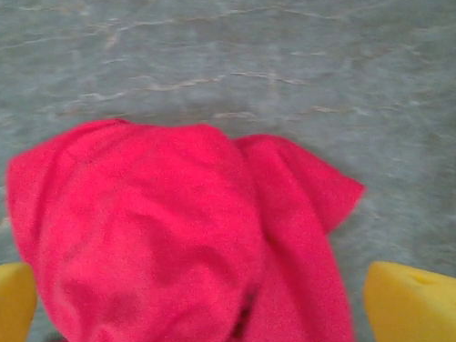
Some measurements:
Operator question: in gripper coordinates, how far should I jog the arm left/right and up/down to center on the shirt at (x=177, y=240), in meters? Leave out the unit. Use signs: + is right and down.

(-0.014, 0.089)

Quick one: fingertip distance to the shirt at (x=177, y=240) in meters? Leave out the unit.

0.149

